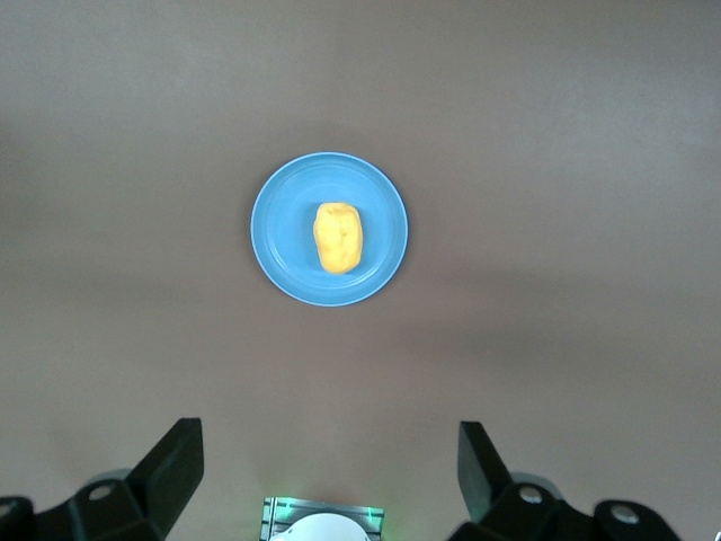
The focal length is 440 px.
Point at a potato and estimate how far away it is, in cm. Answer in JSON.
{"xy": [336, 228], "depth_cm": 53.1}
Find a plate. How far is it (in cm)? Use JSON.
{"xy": [321, 177], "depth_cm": 55.6}
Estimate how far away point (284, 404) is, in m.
0.647
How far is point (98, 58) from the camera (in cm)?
51.5
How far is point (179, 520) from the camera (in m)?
0.702
